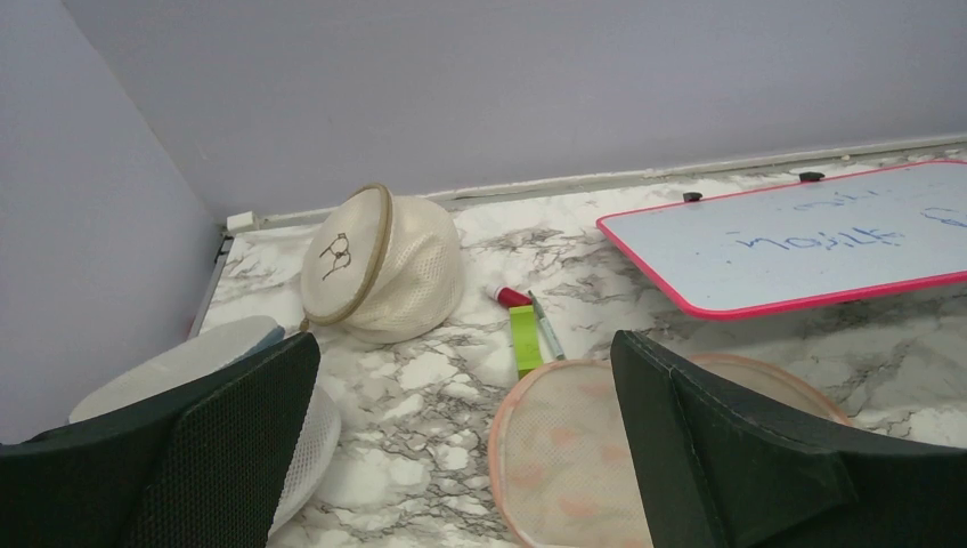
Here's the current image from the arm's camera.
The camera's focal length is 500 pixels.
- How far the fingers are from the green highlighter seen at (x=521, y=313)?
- Around 0.368 m
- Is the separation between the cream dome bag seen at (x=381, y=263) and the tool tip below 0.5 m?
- Yep
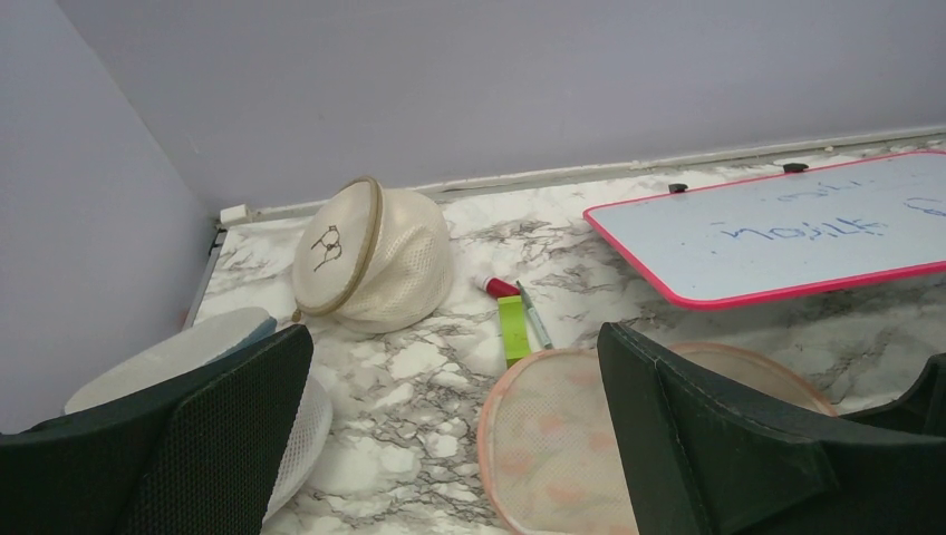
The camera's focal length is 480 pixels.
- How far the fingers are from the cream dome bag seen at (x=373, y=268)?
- Around 0.327 m
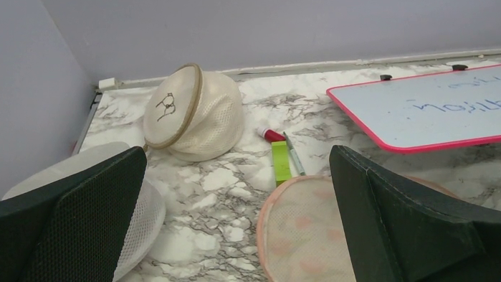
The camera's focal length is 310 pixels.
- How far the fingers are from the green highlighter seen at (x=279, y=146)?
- Around 0.380 m
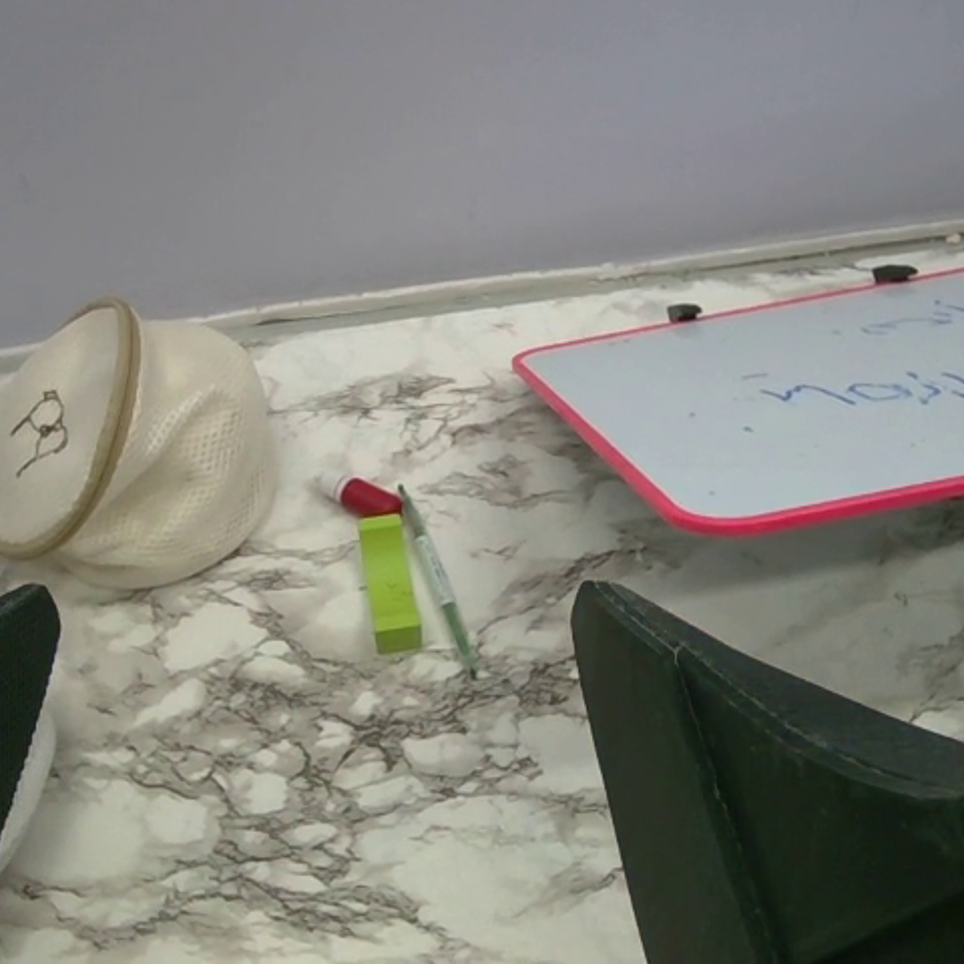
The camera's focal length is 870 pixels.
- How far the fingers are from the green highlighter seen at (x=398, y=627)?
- Around 0.318 m
